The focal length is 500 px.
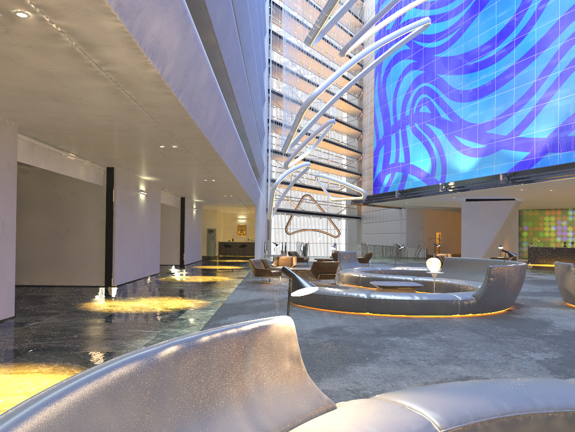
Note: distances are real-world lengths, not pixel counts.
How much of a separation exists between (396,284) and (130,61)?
8177 millimetres

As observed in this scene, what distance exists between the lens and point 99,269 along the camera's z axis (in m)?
14.3

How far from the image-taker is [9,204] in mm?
8670

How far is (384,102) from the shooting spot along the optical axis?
38755mm

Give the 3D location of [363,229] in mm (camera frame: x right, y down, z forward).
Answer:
(8847, -446, 58300)

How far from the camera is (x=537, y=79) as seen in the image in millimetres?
24384

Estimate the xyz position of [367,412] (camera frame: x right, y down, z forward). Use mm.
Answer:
(489, 1092, 3041)

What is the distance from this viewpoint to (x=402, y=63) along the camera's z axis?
36386 mm

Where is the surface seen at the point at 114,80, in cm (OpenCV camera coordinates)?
(-220, -194, 633)

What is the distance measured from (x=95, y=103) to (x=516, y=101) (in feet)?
78.4

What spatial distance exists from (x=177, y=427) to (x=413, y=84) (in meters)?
35.9

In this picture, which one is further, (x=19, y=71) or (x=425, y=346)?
(x=425, y=346)

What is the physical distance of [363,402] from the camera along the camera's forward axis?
3.25 meters

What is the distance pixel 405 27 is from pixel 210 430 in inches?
992

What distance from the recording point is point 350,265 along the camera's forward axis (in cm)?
1793

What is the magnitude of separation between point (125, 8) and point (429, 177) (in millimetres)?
30462

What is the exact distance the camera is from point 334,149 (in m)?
56.1

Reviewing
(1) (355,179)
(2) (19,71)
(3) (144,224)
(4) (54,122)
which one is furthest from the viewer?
(1) (355,179)

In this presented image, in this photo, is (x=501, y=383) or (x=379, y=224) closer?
(x=501, y=383)

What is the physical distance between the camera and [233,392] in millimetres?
2642

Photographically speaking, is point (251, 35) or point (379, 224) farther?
point (379, 224)

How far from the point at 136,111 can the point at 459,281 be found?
896cm

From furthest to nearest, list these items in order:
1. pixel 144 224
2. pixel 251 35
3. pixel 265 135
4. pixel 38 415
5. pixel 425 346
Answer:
pixel 265 135
pixel 251 35
pixel 144 224
pixel 425 346
pixel 38 415
